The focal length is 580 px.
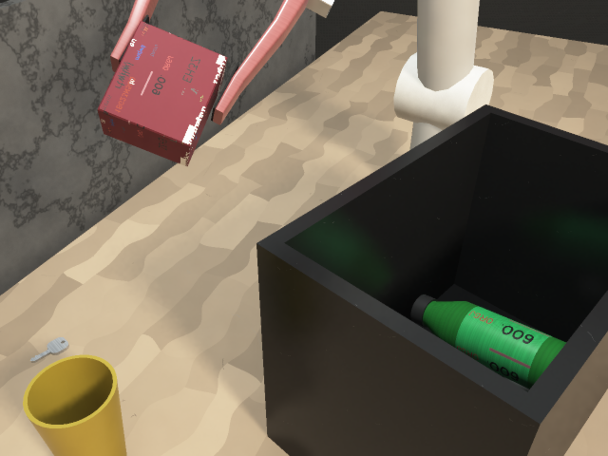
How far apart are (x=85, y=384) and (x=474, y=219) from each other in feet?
1.340

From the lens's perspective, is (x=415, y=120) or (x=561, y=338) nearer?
(x=561, y=338)

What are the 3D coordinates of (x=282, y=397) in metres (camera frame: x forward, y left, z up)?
(0.464, 0.017, -0.135)

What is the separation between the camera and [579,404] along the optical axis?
1.310 ft

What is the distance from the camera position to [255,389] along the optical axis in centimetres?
56.1

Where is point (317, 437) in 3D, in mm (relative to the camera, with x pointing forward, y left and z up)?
(451, -11, -162)

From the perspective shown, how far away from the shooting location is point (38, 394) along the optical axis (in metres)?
0.446

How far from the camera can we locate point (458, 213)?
1.951ft

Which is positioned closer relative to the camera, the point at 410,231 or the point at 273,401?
the point at 273,401

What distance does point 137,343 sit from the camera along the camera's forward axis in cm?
60.7

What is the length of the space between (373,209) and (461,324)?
15.3 centimetres

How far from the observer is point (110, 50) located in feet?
3.190

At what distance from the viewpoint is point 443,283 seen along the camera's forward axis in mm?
650

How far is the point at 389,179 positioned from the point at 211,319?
0.280 m

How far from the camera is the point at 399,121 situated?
3.338 ft

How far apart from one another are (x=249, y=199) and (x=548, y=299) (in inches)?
16.29

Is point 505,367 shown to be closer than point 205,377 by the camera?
Yes
